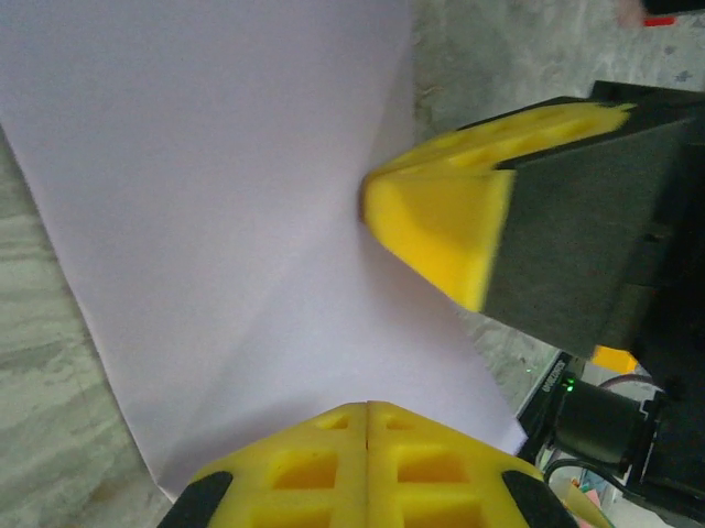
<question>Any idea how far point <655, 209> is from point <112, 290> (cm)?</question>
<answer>11.4</answer>
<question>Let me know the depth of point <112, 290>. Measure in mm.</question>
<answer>74</answer>
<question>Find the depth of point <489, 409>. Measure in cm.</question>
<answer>26.1</answer>
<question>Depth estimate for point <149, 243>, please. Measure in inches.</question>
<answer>3.0</answer>
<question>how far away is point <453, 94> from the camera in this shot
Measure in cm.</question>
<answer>14.2</answer>
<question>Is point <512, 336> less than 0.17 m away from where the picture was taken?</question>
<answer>no</answer>
